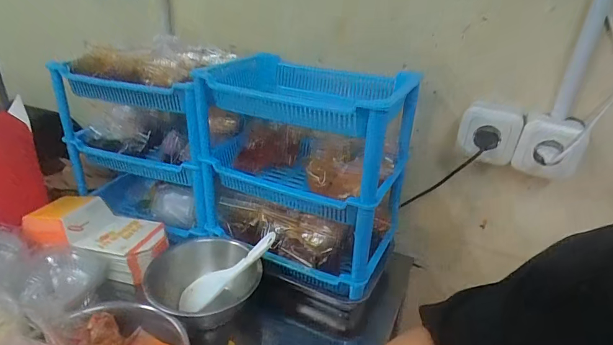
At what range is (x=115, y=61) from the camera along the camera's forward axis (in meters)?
0.648

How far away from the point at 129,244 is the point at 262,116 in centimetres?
32.6

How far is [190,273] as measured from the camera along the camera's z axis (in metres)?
0.635

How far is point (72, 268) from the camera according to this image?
621 millimetres

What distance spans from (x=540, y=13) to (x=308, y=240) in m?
0.449

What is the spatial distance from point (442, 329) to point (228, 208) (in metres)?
0.430

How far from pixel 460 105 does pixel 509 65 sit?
3.33 inches

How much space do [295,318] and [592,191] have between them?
48.8cm

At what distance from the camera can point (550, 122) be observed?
523 millimetres

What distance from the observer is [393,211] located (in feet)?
2.230

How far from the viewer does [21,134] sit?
0.651m

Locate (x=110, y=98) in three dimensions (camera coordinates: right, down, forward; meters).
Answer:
(-0.324, -0.123, 0.643)

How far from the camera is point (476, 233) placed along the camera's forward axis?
667 mm

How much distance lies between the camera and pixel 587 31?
470mm

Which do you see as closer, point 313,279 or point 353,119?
point 353,119

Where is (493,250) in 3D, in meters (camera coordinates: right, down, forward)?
(0.321, 0.134, 0.668)

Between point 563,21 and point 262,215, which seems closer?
point 563,21

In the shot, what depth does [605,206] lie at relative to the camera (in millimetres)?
550

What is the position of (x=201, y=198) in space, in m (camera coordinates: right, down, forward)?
(-0.181, 0.046, 0.674)

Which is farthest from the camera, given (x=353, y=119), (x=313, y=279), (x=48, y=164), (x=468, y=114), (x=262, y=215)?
(x=48, y=164)

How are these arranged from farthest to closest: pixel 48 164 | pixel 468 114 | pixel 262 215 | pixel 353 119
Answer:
pixel 48 164 > pixel 262 215 > pixel 468 114 > pixel 353 119

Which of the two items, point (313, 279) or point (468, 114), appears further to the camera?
point (313, 279)

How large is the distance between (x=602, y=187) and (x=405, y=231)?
29.6 cm
